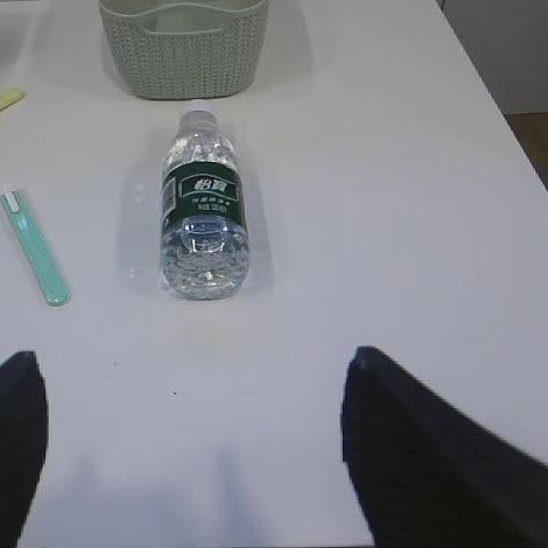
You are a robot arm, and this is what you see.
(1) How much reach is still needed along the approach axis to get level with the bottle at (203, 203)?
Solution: 0.259 metres
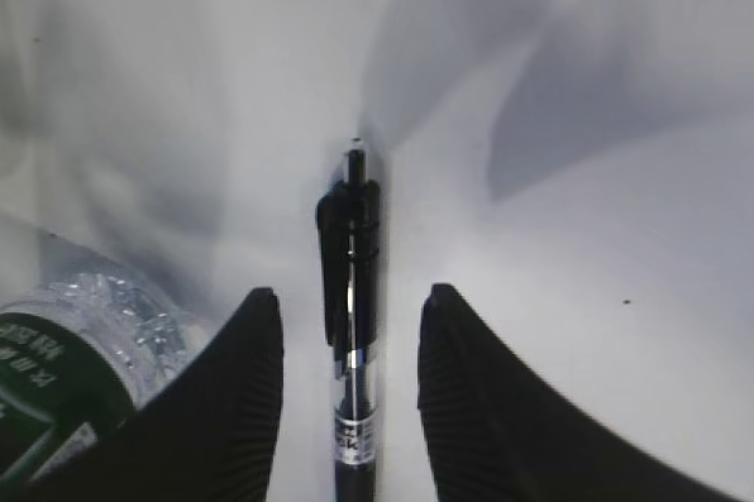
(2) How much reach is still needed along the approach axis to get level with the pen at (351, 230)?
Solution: 0.029 metres
